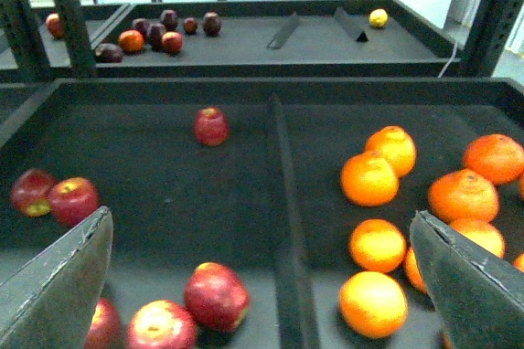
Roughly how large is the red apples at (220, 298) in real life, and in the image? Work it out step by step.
True size ≈ 8.0 cm
Opposite edges: (186, 286), (247, 308)
Size in the image = sqrt((247 - 186)^2 + (308 - 286)^2) = 65 px
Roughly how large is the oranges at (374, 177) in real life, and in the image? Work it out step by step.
True size ≈ 9.4 cm
Opposite edges: (343, 191), (394, 169)
Size in the image = sqrt((394 - 343)^2 + (191 - 169)^2) = 56 px
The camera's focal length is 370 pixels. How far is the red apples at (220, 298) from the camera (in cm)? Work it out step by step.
Depth = focal length * true size / size in the image = 370 * 8.0 / 65 = 45.5 cm
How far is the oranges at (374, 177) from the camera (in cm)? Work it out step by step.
Depth = focal length * true size / size in the image = 370 * 9.4 / 56 = 62.1 cm
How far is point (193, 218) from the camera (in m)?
0.637
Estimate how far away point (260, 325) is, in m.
0.461
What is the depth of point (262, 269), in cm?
53.9
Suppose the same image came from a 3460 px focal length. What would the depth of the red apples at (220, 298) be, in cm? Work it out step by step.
Depth = focal length * true size / size in the image = 3460 * 8.0 / 65 = 425.8 cm
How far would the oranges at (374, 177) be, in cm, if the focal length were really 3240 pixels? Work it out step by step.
Depth = focal length * true size / size in the image = 3240 * 9.4 / 56 = 543.9 cm
